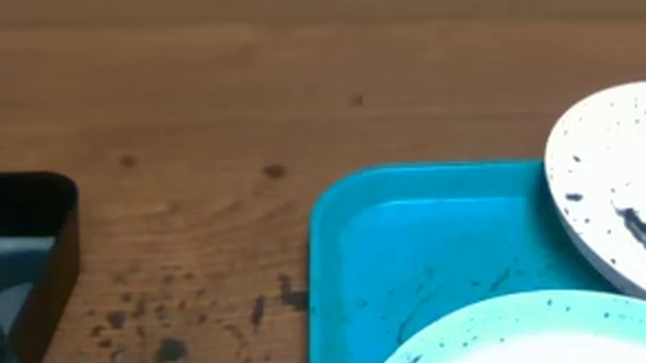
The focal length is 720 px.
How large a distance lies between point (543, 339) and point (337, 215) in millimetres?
123

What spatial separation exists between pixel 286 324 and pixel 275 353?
0.65 inches

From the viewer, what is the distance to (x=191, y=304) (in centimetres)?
34.3

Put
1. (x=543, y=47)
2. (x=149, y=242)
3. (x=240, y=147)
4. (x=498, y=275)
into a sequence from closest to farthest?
(x=498, y=275) → (x=149, y=242) → (x=240, y=147) → (x=543, y=47)

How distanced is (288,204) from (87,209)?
4.35 inches

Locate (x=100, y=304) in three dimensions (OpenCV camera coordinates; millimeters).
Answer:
(-102, 56, 344)

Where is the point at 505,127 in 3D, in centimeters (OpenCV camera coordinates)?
(11.9, -3.5, 46.2)

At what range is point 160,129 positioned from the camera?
1.549 feet

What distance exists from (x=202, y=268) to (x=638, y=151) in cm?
24.4

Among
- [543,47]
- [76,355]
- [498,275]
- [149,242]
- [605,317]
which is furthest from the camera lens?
[543,47]

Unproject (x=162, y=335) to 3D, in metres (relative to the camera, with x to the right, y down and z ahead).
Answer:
(-0.070, 0.067, 0.327)

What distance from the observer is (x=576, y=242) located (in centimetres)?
32.7

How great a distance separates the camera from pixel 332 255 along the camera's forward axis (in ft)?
1.172

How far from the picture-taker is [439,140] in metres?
0.449

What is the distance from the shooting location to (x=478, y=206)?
387 mm

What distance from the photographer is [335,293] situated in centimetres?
33.8

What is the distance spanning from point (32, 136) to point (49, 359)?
0.196m

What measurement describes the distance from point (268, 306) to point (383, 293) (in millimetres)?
53

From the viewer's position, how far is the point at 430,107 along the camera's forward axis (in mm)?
483

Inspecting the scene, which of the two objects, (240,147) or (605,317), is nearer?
(605,317)

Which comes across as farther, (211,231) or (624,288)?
(211,231)

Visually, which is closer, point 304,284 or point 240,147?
point 304,284

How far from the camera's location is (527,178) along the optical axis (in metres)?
0.394
